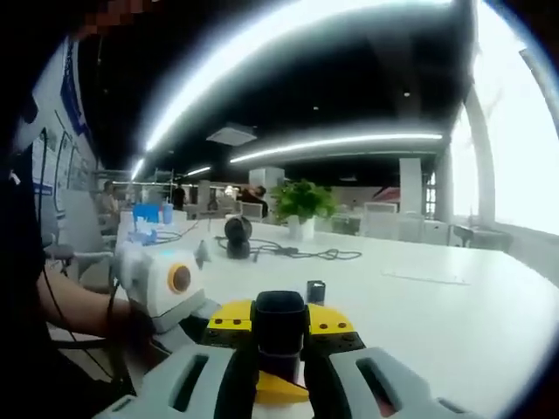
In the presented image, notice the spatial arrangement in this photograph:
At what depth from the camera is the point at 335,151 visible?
4.038 metres

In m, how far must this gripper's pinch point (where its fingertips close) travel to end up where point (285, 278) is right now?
0.335

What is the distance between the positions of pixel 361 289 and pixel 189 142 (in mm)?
4800

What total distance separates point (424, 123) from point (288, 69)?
254.4 centimetres

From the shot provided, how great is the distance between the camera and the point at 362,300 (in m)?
0.324

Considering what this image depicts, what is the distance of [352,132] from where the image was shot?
332.5 centimetres

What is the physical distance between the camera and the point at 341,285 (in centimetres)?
40.7

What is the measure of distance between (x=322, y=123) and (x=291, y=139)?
94.7 centimetres

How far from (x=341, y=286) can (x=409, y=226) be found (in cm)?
144.1

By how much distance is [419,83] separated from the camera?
1495 mm

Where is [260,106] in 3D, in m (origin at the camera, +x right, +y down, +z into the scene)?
(-0.459, -1.839, 2.693)

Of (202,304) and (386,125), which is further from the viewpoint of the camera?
(386,125)

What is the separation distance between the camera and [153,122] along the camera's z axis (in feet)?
8.636

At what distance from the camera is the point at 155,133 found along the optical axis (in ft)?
10.026

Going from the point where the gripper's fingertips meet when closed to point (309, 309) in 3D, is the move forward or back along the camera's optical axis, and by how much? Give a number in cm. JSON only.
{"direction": "back", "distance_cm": 3.5}

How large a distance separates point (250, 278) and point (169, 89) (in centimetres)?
301.3

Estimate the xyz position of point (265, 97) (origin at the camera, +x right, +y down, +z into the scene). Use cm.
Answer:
(-35.8, -184.3, 244.3)

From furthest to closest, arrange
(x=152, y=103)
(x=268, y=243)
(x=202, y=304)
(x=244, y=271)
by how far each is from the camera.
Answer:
(x=152, y=103)
(x=268, y=243)
(x=244, y=271)
(x=202, y=304)

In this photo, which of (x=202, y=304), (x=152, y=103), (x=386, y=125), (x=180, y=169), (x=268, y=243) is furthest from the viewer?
(x=180, y=169)

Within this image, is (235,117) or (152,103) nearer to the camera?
(152,103)

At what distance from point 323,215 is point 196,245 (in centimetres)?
61.1

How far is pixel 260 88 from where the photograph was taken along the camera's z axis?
2219 mm

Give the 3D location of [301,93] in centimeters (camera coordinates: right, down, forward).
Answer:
(20.5, -182.5, 233.4)

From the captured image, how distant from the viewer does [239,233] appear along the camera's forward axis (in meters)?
0.577

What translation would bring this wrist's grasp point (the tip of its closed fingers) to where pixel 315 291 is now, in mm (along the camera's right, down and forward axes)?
(26, 47, 107)

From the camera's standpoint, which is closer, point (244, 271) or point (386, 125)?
point (244, 271)

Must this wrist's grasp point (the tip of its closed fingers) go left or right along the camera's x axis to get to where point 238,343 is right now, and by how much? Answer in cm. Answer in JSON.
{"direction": "left", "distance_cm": 3.2}
